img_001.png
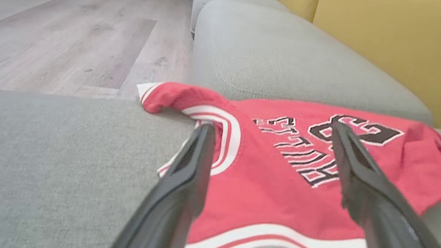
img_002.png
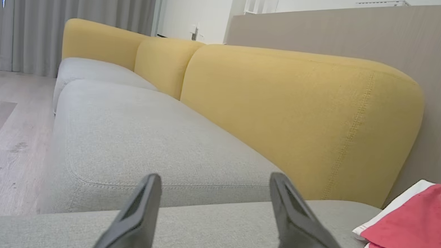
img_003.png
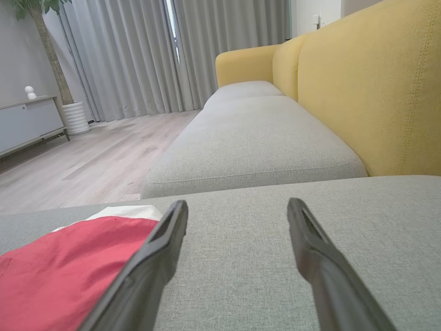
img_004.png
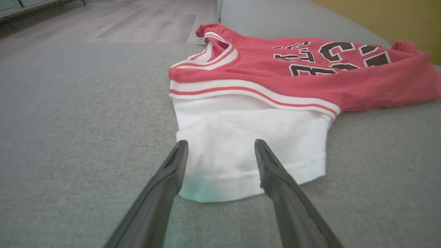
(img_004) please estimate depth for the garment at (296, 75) Its depth is about 17.6 centimetres.
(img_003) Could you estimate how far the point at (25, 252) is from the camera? About 25.8 centimetres.
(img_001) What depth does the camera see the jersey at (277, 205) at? Maybe 22.2 centimetres.
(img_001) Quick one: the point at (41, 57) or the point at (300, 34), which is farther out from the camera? The point at (41, 57) is further away.
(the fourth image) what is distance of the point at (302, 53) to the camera About 25.0 centimetres from the camera.
